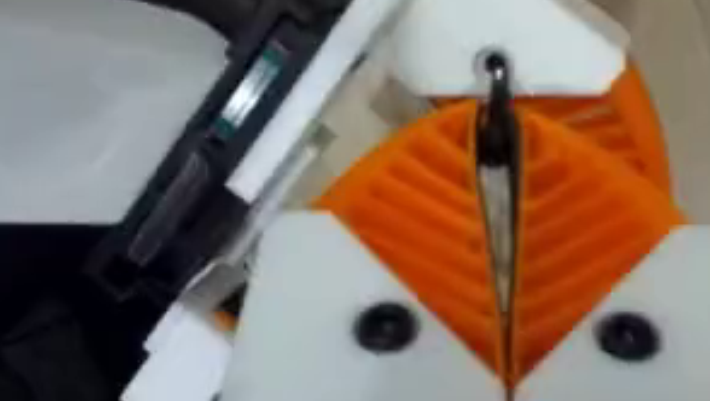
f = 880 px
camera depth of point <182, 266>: 0.261 meters
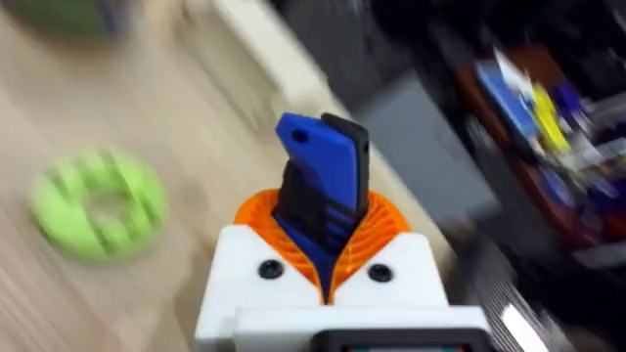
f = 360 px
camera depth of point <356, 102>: 2.217 meters
